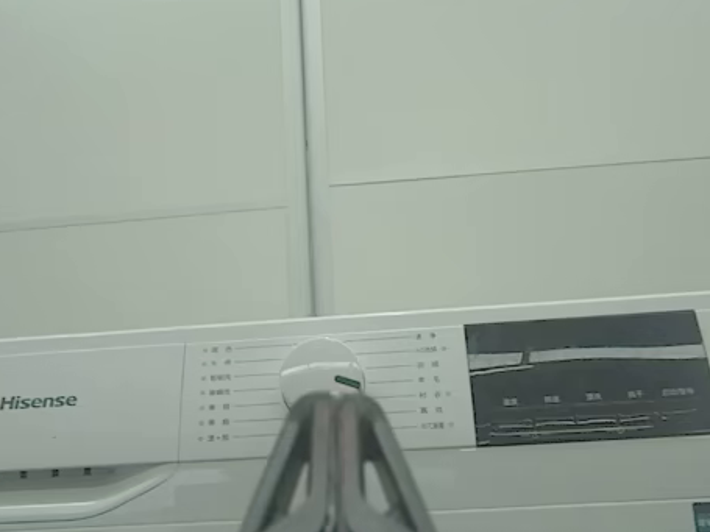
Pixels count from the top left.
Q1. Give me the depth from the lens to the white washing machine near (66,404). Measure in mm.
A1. ~493 millimetres

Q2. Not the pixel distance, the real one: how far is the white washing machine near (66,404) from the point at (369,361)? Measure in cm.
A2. ~19.7 centimetres

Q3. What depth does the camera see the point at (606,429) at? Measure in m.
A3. ~0.476 metres

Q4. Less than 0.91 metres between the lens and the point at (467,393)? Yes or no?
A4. yes

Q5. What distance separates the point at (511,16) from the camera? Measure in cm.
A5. ~123.7 centimetres

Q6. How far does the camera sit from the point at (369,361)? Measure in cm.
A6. ~49.6 centimetres

